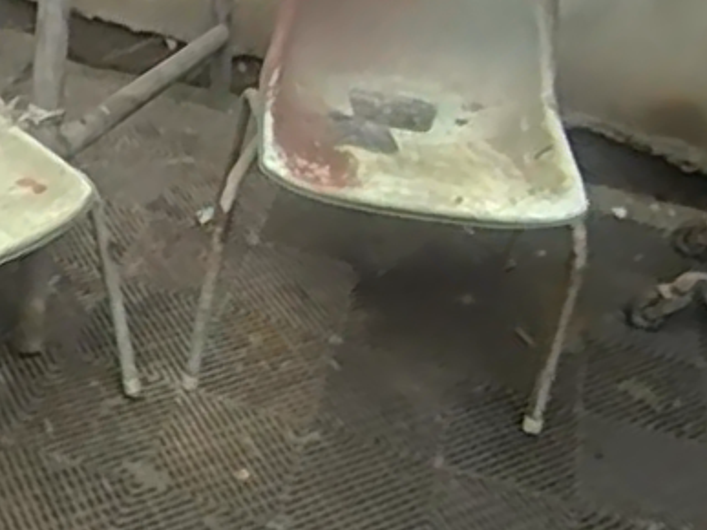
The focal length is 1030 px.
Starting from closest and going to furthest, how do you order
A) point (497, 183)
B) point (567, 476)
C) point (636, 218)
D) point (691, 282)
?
point (497, 183) < point (567, 476) < point (691, 282) < point (636, 218)

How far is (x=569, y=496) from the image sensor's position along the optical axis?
1.557 metres

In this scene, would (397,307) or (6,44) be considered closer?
(397,307)

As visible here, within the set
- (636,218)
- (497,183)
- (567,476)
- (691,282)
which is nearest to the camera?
(497,183)

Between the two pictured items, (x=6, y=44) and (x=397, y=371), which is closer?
(x=397, y=371)

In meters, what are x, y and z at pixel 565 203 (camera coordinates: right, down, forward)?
(0.274, -0.082, 1.406)

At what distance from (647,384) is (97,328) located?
0.903m

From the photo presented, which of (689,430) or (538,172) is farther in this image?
(689,430)

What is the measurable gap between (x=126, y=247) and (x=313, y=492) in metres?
0.598

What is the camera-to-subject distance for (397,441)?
1.563 meters

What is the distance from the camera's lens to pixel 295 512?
1457mm

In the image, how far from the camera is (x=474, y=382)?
1.686m

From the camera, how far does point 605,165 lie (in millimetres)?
2514

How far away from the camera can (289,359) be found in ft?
5.463

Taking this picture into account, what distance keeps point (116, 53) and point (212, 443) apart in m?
1.310

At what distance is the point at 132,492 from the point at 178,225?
0.594 metres

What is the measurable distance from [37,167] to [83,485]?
17.71 inches

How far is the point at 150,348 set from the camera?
5.392ft

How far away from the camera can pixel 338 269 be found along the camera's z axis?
1921 mm

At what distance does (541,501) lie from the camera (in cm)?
155.3

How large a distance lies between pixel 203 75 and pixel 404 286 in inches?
31.20

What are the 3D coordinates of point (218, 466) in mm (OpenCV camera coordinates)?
(-196, 289, 1483)

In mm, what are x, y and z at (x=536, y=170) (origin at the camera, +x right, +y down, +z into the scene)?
(257, -136, 1524)
